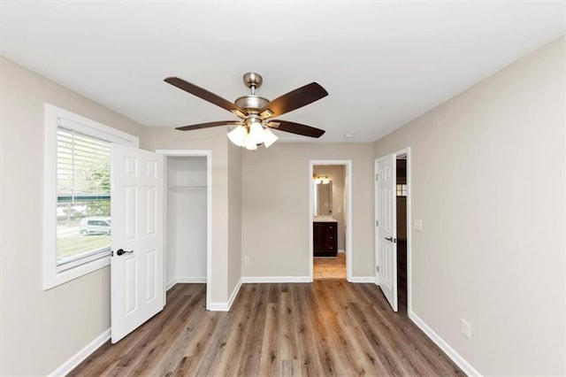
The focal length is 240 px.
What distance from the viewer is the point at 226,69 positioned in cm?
171

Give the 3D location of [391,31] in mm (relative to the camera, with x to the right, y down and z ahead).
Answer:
(589, -854, 1314)

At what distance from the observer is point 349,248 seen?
4.19 meters

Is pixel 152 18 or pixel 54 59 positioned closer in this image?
pixel 152 18

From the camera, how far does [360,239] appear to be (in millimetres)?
4199

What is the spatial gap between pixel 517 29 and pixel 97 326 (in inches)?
157

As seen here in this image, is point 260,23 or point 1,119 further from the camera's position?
point 1,119

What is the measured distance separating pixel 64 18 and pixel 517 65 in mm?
2707

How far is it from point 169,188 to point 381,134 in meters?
3.44

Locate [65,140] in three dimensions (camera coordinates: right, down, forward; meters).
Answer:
(-1.89, -0.42, 2.10)

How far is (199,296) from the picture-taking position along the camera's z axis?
11.8 feet

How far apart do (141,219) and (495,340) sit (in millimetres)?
3434

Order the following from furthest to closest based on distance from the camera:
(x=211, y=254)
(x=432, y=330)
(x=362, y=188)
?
(x=362, y=188) > (x=211, y=254) > (x=432, y=330)

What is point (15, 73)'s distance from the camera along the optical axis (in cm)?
166

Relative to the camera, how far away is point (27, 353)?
1.73 metres

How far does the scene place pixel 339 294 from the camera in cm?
367

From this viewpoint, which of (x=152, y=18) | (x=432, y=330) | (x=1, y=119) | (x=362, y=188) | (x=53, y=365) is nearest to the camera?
(x=152, y=18)

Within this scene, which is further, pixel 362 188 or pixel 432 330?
pixel 362 188

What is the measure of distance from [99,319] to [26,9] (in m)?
2.59

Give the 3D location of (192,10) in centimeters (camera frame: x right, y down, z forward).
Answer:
(-44, -86, 116)

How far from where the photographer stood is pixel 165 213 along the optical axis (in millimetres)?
3646

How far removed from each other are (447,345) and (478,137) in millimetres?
1924

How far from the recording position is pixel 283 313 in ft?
10.1
